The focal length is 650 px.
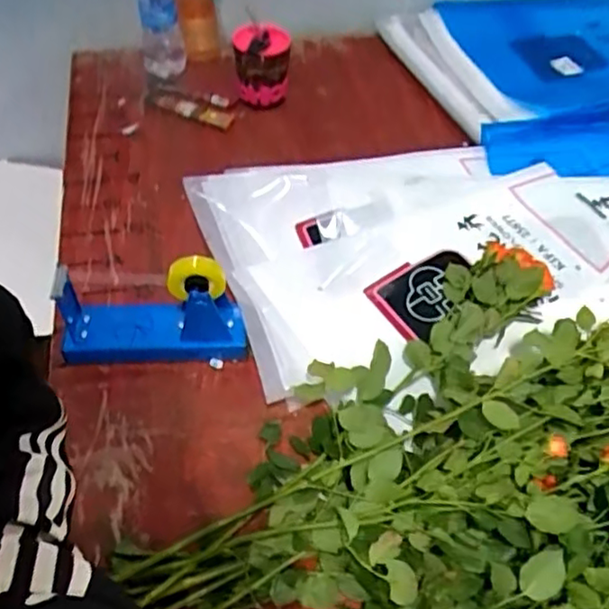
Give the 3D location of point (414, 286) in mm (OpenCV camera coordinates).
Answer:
(134, -21, 790)

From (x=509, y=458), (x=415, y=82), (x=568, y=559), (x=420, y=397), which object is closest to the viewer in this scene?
(x=568, y=559)

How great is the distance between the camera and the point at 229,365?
2.432 feet

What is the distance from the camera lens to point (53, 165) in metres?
1.274

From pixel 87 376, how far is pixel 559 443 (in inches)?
19.68

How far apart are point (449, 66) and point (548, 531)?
29.27 inches

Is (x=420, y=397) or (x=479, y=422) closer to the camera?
(x=479, y=422)

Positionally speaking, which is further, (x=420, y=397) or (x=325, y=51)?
(x=325, y=51)

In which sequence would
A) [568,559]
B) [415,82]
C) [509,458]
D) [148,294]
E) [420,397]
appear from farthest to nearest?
1. [415,82]
2. [148,294]
3. [420,397]
4. [509,458]
5. [568,559]

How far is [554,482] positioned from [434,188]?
0.418m

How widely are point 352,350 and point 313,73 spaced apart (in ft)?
1.754

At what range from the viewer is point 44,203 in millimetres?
1292

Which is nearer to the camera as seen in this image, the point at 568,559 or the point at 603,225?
the point at 568,559

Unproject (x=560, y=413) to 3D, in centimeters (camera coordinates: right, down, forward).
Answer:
(24.3, 10.4, 61.8)

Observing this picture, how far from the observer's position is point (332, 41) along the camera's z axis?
1.160 m

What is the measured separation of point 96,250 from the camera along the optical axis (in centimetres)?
83.7

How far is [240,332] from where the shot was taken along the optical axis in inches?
28.76

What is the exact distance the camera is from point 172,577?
0.589m

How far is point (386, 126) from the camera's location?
1081 millimetres

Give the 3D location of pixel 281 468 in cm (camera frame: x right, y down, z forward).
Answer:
(-2.3, 16.2, 64.1)

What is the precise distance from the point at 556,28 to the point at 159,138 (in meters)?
0.713

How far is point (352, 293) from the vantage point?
80.4 centimetres

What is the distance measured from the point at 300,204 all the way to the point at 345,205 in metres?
0.063
